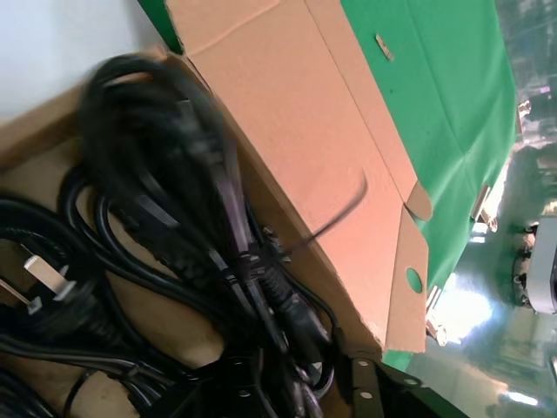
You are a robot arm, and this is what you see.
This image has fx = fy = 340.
Tell me how far into the scene the spot at [465, 309] sits, measured from the camera. Use inches. Round it. Answer in a sentence.
Answer: In camera coordinates, the spot at [465, 309] has a depth of 95 inches.
Depth of the spot at [358, 242] from the viewer in inches? Round it. Answer in a sentence.
Answer: Judging by eye, the spot at [358, 242] is 10 inches from the camera.
Not the pixel distance, the real one: how far is the spot at [413, 45] from the spot at [465, 309] in inches? Round it. Answer in a sentence.
Answer: distance from the spot at [413, 45] to the spot at [465, 309] is roughly 98 inches
For this image, determine the depth of the spot at [540, 276]. Use inches. Round it. Answer in a sentence.
Answer: The picture puts the spot at [540, 276] at a depth of 104 inches.
The spot at [464, 300] and the spot at [540, 276]: distance in inches? Round it. Answer in a sentence.
Answer: The direct distance between the spot at [464, 300] and the spot at [540, 276] works out to 31 inches.
The spot at [464, 300] vs the spot at [215, 62]: how much deeper into the scene is the first in inches? Round it. Answer in a sentence.
Answer: The depth of the spot at [464, 300] exceeds that of the spot at [215, 62] by 88 inches.
the spot at [405, 296] further from lens than the spot at [413, 45]
Answer: no
